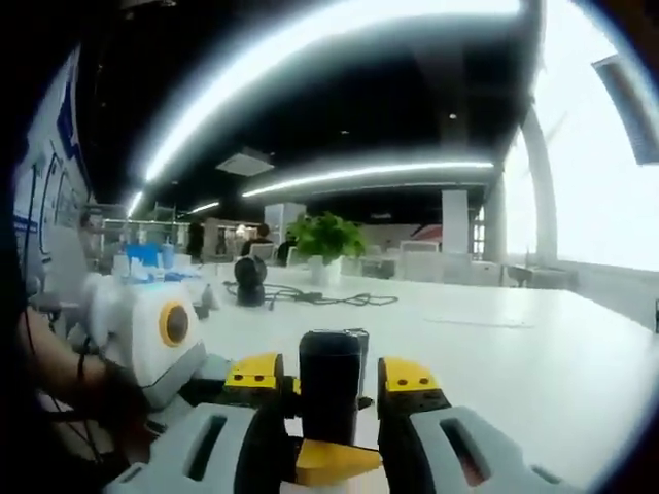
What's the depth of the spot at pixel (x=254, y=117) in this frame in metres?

2.26

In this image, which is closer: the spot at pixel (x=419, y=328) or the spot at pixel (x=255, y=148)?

spot at pixel (x=419, y=328)

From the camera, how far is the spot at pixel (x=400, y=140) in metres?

2.86

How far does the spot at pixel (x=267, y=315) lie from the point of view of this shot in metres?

0.49

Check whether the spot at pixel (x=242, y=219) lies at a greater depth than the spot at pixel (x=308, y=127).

Yep

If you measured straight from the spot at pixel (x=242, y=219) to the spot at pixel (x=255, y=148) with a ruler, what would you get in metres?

2.03

